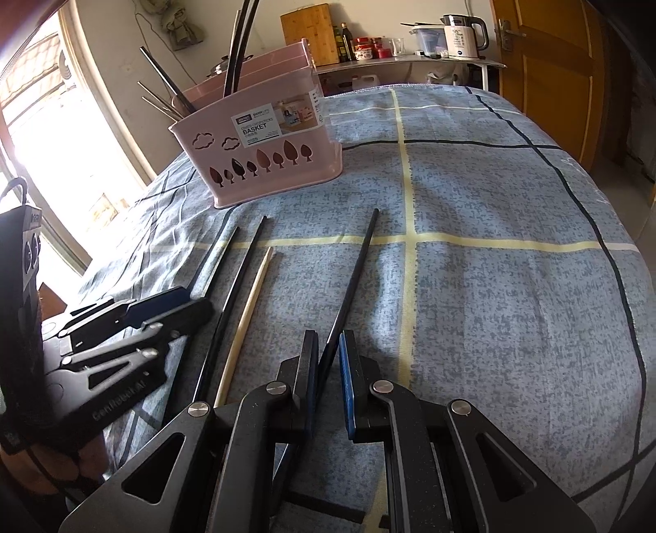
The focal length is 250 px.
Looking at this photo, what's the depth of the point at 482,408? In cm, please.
8.5 centimeters
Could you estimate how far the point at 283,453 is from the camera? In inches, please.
3.7 inches
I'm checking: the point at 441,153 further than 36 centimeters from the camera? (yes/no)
no
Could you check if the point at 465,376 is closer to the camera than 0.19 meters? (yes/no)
yes
